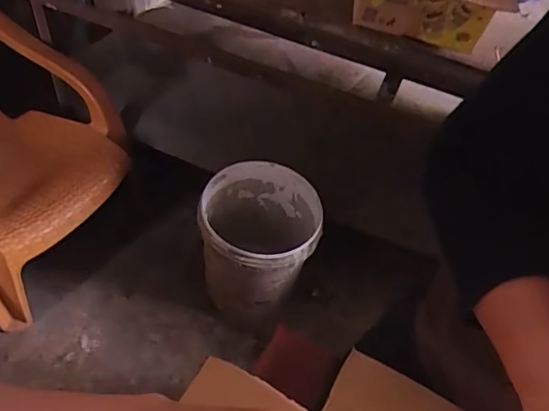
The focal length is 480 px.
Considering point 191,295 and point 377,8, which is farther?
point 191,295

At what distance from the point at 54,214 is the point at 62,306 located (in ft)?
1.10

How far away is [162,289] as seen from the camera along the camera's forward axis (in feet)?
4.46

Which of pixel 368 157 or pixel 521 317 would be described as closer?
pixel 521 317

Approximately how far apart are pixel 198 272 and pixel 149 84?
2.033 ft

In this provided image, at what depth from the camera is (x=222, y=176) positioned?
1.24m

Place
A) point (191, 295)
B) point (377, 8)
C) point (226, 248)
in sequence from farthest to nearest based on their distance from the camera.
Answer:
point (191, 295)
point (226, 248)
point (377, 8)

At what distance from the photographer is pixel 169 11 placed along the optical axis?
1.80m

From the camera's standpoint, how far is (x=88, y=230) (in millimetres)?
1405

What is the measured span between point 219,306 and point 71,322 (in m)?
0.42

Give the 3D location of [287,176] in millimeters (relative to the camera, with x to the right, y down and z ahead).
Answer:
(34, -75, 1300)

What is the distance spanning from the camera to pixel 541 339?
30.3cm

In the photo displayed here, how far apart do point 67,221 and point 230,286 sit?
0.43 meters

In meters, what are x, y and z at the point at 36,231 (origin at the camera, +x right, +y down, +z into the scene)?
(-0.556, 0.060, 1.104)

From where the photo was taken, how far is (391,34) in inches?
37.66

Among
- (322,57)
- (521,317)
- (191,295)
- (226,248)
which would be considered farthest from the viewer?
(322,57)

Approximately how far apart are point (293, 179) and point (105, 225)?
572mm

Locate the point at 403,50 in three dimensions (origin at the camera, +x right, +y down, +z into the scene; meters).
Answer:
(0.258, -0.309, 1.010)

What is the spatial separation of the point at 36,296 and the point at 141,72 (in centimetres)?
73.3

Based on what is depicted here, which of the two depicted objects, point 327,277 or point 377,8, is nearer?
point 377,8

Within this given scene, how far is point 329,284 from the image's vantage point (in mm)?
1355

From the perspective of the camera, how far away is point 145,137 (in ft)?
4.99

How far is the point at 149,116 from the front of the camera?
149.9 centimetres
